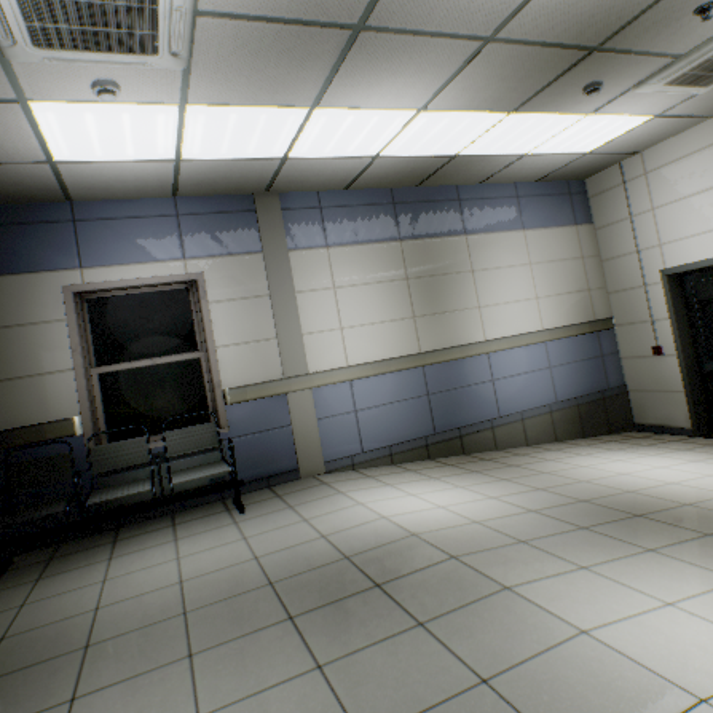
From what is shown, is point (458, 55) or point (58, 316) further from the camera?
point (58, 316)

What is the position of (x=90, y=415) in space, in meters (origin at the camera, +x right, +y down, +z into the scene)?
(-2.62, 0.56, 5.11)

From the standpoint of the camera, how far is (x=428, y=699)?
1960 millimetres

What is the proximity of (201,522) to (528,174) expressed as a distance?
5.92 m

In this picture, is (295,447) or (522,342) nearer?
(295,447)

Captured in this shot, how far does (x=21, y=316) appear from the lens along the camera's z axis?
4948mm

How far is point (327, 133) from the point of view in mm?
4505

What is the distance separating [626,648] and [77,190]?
17.8ft

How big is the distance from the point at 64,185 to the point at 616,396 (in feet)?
24.8

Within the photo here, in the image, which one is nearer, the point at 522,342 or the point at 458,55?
the point at 458,55

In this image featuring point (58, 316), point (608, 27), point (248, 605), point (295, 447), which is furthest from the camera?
point (295, 447)

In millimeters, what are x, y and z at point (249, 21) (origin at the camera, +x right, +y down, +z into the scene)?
(-619, -1950, 2845)

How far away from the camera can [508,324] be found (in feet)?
23.0

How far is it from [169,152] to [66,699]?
387 cm

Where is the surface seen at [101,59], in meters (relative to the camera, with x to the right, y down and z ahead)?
(-1.49, -1.74, 2.89)

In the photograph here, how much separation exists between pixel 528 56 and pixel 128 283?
4268 mm

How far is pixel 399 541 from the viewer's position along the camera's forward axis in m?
3.50

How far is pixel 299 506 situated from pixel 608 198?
20.3 feet

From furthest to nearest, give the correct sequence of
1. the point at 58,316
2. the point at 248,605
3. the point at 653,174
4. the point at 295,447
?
the point at 653,174
the point at 295,447
the point at 58,316
the point at 248,605

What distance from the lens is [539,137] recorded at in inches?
218

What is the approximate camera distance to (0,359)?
16.0ft

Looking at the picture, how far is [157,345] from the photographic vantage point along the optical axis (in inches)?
218

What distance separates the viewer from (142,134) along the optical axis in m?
3.98
